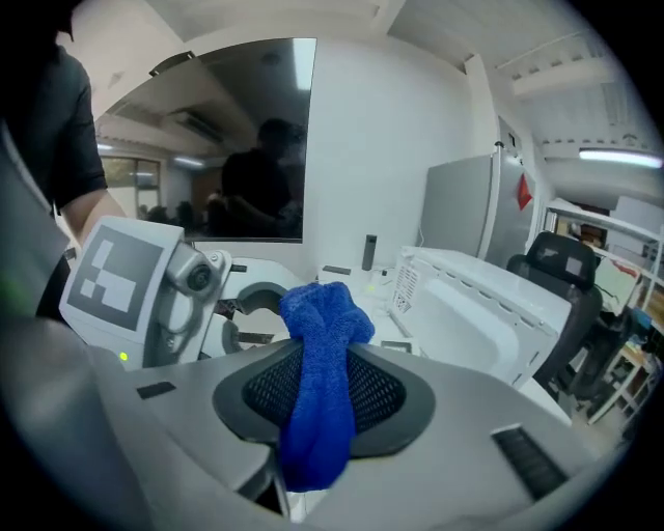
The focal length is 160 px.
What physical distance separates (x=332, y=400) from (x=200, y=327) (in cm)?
9.8

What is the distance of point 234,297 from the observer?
0.341 ft

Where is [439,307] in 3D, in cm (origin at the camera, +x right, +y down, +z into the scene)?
(24.7, 9.8, 29.9)

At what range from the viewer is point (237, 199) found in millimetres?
394

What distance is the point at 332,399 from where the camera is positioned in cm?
8.2

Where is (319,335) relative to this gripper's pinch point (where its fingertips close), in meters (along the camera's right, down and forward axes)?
(0.001, -0.005, -0.007)

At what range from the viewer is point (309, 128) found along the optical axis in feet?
2.510

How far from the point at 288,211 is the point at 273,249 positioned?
59.0cm

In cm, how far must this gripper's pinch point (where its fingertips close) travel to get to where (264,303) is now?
5.8

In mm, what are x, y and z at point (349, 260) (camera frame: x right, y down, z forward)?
(142, -19, 1055)

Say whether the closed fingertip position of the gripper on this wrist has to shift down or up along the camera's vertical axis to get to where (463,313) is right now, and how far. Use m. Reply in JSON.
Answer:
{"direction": "down", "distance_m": 0.041}

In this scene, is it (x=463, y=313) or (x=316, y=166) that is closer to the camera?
(x=463, y=313)

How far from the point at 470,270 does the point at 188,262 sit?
0.462 m

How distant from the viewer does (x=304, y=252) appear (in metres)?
0.998

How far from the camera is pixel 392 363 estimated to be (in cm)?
6.6

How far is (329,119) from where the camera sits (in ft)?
2.483

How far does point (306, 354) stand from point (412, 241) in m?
1.190

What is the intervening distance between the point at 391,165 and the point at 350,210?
41.4 cm

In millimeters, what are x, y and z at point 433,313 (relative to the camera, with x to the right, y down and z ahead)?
(246, 118, 319)

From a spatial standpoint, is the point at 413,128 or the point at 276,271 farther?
the point at 413,128

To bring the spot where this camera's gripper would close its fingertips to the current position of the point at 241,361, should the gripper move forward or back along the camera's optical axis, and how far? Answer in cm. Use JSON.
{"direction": "back", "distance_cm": 4.3}

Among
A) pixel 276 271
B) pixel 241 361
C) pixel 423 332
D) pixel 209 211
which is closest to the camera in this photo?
pixel 241 361

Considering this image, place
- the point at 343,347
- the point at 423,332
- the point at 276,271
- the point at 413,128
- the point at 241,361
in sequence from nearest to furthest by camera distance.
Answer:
the point at 241,361 < the point at 343,347 < the point at 276,271 < the point at 423,332 < the point at 413,128

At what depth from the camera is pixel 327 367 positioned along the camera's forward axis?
0.090 m

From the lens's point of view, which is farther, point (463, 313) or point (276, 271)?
point (463, 313)

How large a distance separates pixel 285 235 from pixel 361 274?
597 mm

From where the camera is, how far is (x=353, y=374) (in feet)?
0.280
